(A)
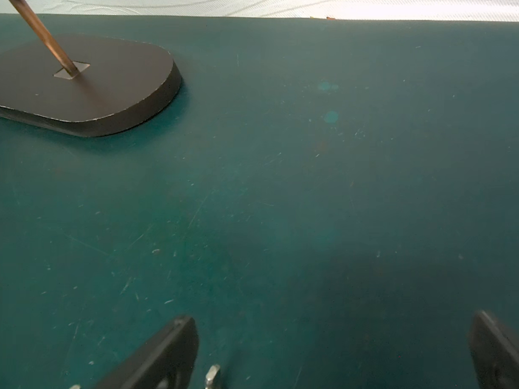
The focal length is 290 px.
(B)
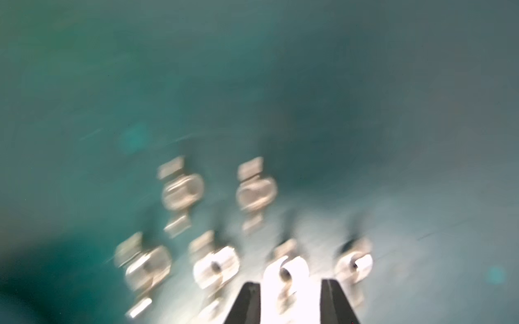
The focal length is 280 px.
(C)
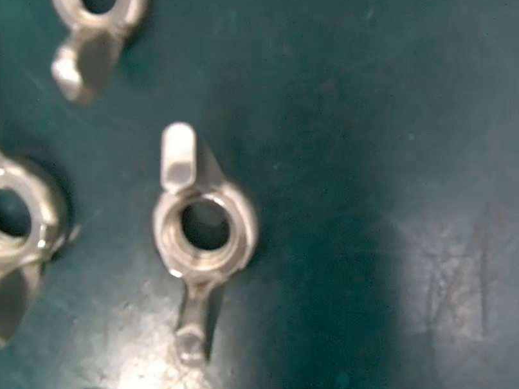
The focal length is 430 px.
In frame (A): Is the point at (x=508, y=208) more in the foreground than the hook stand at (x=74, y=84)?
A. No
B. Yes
B

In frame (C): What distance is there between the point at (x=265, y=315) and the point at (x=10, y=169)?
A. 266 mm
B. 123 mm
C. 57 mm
C

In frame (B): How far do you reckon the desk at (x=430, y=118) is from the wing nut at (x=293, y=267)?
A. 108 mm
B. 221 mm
A

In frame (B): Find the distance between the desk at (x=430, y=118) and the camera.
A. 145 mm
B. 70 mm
A

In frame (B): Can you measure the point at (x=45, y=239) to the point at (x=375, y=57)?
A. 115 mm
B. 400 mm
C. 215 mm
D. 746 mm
C

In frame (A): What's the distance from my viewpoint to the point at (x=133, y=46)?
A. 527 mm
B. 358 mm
B

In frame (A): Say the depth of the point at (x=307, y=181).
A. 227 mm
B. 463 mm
A

